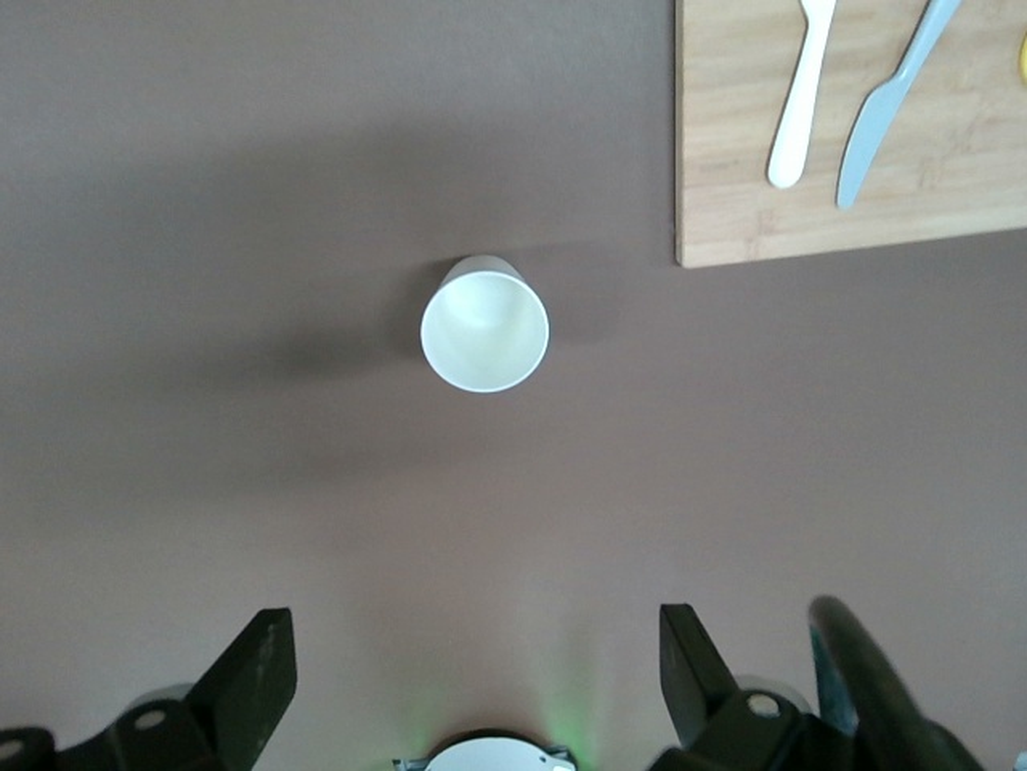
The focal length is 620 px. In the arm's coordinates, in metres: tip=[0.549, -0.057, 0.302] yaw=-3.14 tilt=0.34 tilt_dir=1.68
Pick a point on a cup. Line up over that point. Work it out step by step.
Cup: pixel (487, 322)
Where the gripper would land: (479, 287)
Gap right in the image ≈ 0.005 m
Gap up in the image ≈ -0.024 m
Image right, in the arm's axes = (cos(yaw), sin(yaw)) = (cos(-3.14), sin(-3.14)) = (-1.000, -0.002)
Image up, in the arm's axes = (-sin(yaw), cos(yaw)) = (0.002, -1.000)
Move = gap right × image right + gap up × image up = 0.005 × (-1.000, -0.002) + (-0.024) × (0.002, -1.000) = (-0.005, 0.024) m
New position = tip + move = (0.549, -0.057) + (-0.005, 0.024) = (0.544, -0.033) m
Distance to move = √((-0.005)² + 0.024²) = 0.025 m
Lined up already (within 0.02 m)? 0.025 ≥ 0.02, so no
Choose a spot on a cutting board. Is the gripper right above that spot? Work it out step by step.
Cutting board: pixel (947, 175)
Where the gripper would land: (479, 287)
Gap right in the image ≈ 0.316 m
Gap up in the image ≈ 0.072 m
Image right, in the arm's axes = (cos(yaw), sin(yaw)) = (cos(-3.14), sin(-3.14)) = (-1.000, -0.002)
Image up, in the arm's axes = (-sin(yaw), cos(yaw)) = (0.002, -1.000)
Move = gap right × image right + gap up × image up = 0.316 × (-1.000, -0.002) + 0.072 × (0.002, -1.000) = (-0.316, -0.073) m
New position = tip + move = (0.549, -0.057) + (-0.316, -0.073) = (0.233, -0.130) m
Distance to move = √((-0.316)² + (-0.073)²) = 0.324 m
Lined up (within 0.02 m)? 0.324 ≥ 0.02, so no
